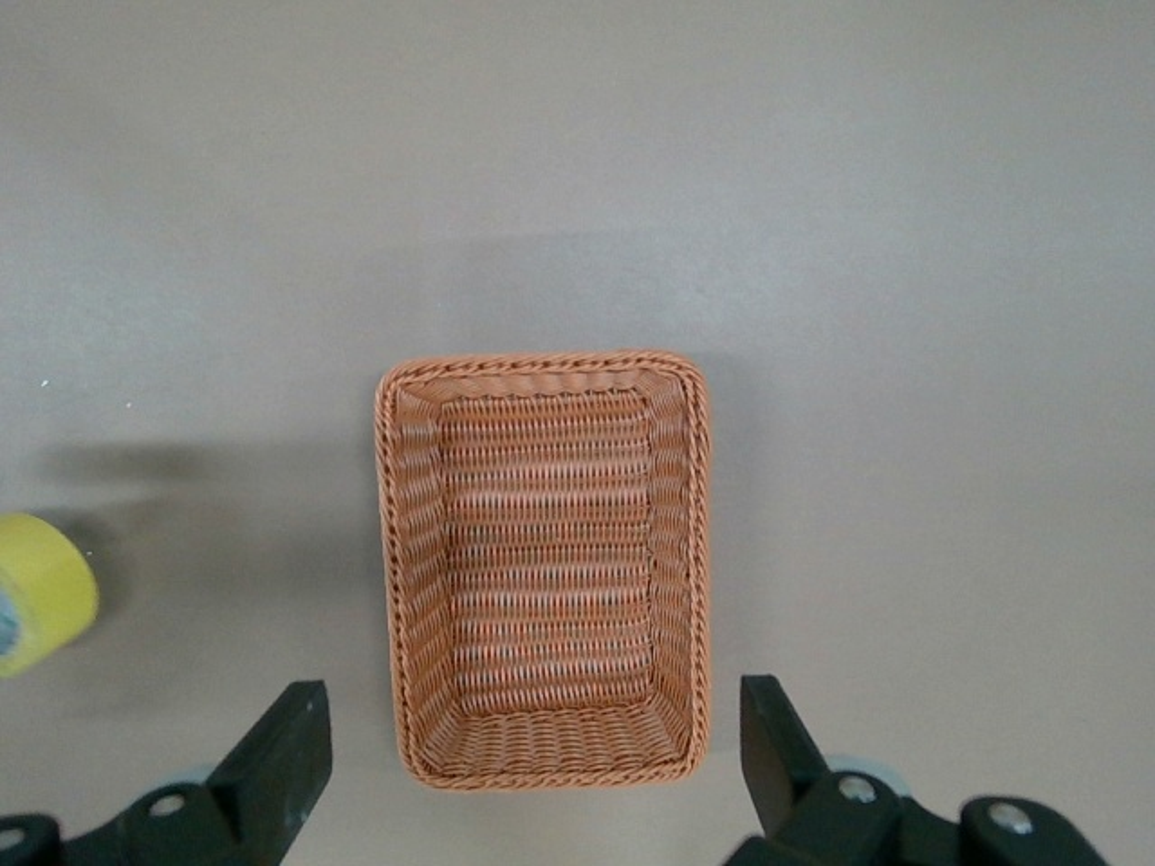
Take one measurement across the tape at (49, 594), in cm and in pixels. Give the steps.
Real span ≈ 9.3 cm
Opposite edges: (49, 525), (49, 654)
Apparent span = 654 − 525 = 129 px
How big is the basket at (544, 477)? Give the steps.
Real span ≈ 32.5 cm
Opposite edges: (540, 356), (550, 785)
Apparent span = √((550 − 540)² + (785 − 356)²) = 429 px
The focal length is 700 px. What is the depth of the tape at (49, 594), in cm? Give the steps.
Distance = focal length × real span ÷ apparent span = 700 × 9.3 ÷ 129 = 50.5 cm
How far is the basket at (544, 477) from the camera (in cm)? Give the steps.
Distance = focal length × real span ÷ apparent span = 700 × 32.5 ÷ 429 = 53.0 cm
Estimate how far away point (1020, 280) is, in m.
0.555
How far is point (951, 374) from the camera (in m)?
0.564
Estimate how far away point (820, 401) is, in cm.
56.7
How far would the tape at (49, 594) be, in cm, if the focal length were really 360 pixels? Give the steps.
Distance = focal length × real span ÷ apparent span = 360 × 9.3 ÷ 129 = 26.0 cm
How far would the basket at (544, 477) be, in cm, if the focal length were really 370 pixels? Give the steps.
Distance = focal length × real span ÷ apparent span = 370 × 32.5 ÷ 429 = 28.0 cm
